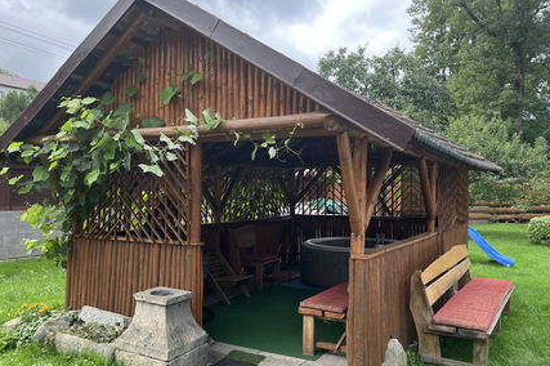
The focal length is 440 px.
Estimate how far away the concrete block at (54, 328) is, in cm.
436.7
